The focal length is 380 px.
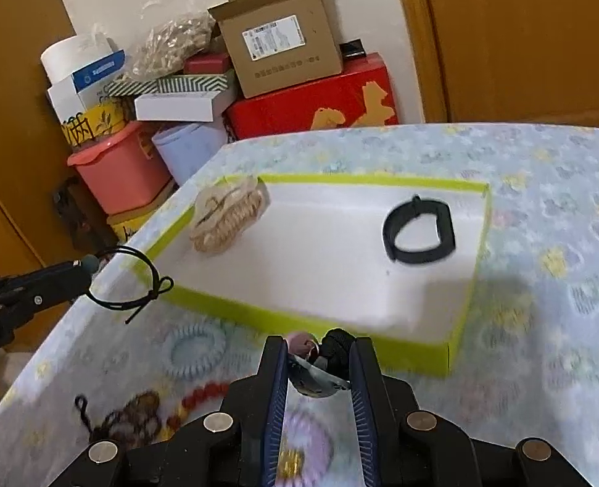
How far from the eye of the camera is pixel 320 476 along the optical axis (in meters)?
0.17

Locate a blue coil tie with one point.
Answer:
[198, 349]

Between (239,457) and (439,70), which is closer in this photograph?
(239,457)

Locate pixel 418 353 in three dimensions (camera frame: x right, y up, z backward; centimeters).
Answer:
(6.3, -5.9, -19.0)

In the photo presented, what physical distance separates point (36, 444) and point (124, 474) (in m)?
0.28

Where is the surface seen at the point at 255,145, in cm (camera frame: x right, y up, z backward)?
(-6.6, 14.5, -54.6)

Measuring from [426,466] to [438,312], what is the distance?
0.18 m

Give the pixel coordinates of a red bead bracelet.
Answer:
(195, 399)

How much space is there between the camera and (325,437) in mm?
189

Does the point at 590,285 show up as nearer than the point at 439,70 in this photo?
Yes

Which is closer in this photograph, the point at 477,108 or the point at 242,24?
the point at 242,24

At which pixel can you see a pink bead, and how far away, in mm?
(301,344), 137 mm

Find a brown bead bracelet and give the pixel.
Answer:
[130, 417]

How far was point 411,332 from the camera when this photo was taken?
22.5 centimetres

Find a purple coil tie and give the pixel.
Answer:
[306,439]

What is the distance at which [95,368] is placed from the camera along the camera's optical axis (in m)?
0.29

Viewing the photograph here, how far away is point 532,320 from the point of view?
20.0 cm

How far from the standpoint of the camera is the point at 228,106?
87.7cm

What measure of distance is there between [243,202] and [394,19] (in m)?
0.79

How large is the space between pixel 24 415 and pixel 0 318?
0.695 ft

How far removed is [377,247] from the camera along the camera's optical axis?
29.3 cm

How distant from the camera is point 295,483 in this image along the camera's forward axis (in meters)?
0.17
